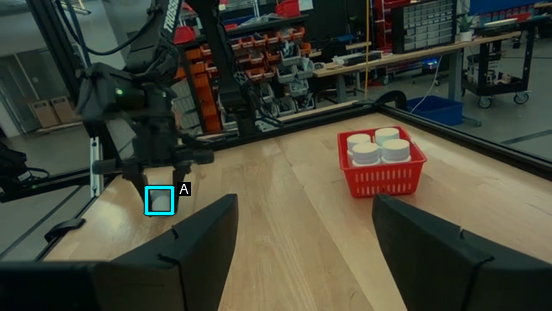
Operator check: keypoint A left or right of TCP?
To grasp keypoint A, the jaws have to slide left.
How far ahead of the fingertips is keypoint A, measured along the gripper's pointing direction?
Moving straight along its axis, the tool tip reaches the level of keypoint A after 12.2 inches.
